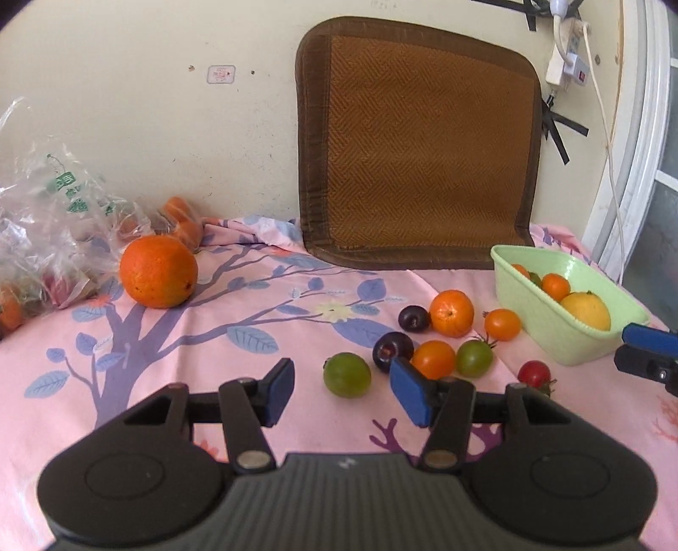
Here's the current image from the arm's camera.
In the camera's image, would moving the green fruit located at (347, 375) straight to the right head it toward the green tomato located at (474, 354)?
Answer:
Yes.
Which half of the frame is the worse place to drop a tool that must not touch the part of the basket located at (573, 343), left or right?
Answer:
Right.
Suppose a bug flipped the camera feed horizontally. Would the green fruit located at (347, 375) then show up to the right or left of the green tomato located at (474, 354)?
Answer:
Right.
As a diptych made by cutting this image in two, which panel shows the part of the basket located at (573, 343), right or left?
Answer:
Right.
